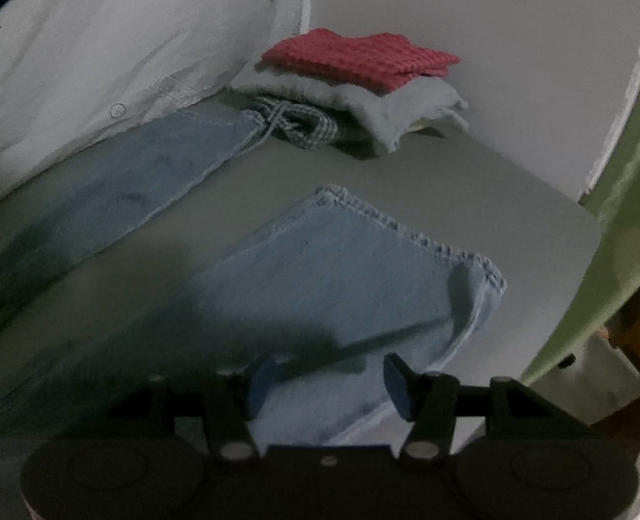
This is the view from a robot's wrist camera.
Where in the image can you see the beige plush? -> Not visible.
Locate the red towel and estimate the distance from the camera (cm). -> (359, 59), 34.7 centimeters
